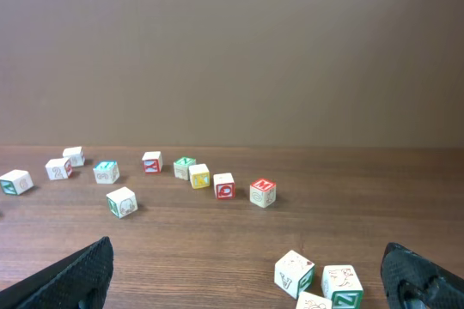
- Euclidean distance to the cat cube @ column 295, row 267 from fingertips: 21.7 cm
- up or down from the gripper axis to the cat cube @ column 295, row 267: down
